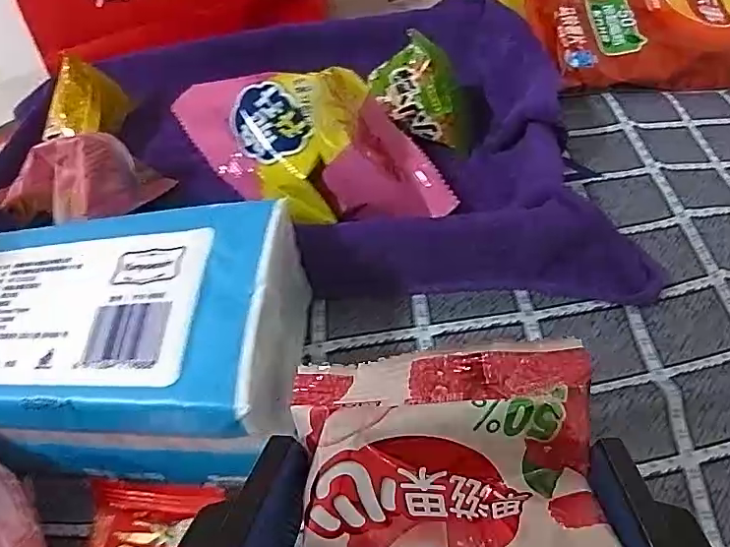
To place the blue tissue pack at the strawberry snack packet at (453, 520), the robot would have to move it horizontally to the right in the image.
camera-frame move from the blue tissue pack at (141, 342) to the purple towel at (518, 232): 123 millimetres right, 39 millimetres up and 59 millimetres forward
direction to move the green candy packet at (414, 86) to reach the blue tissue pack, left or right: left
